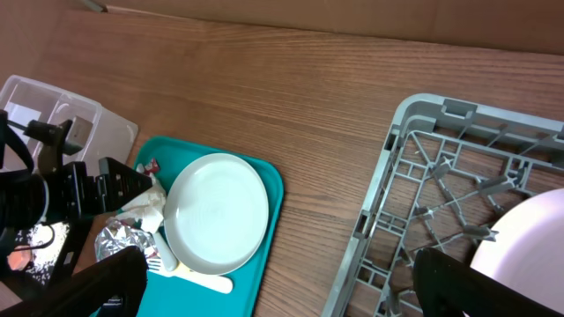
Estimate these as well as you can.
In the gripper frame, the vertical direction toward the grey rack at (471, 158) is down.
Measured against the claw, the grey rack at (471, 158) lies right.
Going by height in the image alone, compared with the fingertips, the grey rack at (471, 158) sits higher.
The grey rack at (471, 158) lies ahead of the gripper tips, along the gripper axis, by 25 cm.
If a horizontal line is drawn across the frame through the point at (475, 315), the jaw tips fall above it.
